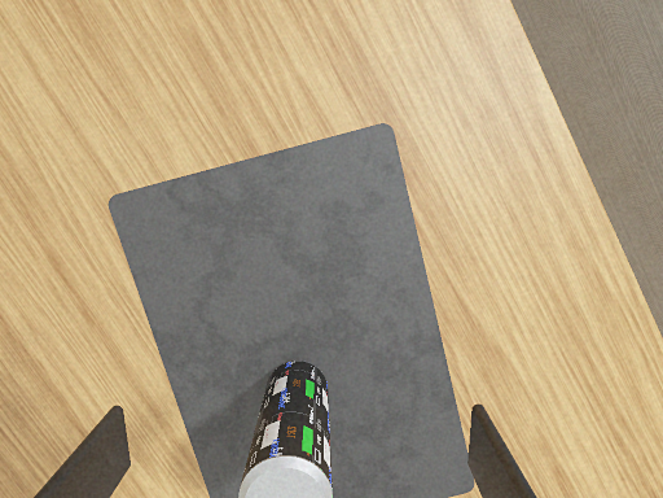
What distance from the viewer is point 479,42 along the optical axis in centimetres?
32.3

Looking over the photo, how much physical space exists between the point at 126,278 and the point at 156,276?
0.025 m

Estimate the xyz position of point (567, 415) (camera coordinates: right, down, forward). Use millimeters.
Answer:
(215, 152, 376)

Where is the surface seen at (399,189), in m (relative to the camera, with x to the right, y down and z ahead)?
(0.056, -0.048, 0.338)

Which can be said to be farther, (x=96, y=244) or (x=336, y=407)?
(x=336, y=407)

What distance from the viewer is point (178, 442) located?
36.8 cm

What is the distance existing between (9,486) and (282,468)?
1.028 ft

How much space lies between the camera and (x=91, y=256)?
0.340m

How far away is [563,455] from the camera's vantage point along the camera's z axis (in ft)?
1.253

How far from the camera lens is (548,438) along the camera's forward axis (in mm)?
379

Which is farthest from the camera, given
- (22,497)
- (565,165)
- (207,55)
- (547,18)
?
(547,18)

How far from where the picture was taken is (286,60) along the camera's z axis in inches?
12.64

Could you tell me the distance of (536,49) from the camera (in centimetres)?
65.7

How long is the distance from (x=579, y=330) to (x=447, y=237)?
0.480 feet

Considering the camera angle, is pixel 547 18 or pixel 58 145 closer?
pixel 58 145

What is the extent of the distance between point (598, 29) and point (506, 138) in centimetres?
33.3

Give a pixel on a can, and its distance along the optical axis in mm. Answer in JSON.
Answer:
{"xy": [292, 437], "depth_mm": 246}

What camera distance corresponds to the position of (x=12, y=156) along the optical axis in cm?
32.6
